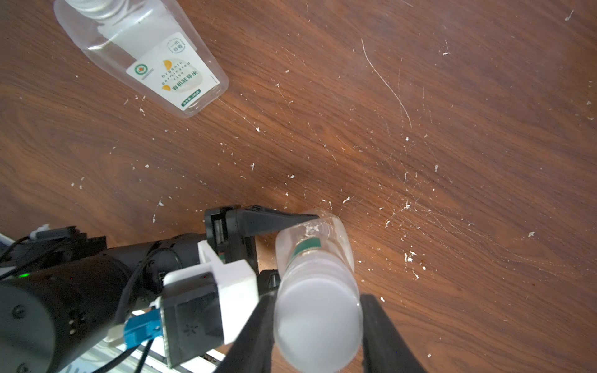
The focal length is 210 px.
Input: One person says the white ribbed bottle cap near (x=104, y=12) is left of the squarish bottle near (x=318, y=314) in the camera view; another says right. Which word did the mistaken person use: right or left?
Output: right
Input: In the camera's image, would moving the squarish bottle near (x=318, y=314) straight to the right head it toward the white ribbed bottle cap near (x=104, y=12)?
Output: no
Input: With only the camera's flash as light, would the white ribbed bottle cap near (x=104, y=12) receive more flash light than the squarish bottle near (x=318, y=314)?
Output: no
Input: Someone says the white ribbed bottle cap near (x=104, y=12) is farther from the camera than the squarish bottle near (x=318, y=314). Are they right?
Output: yes
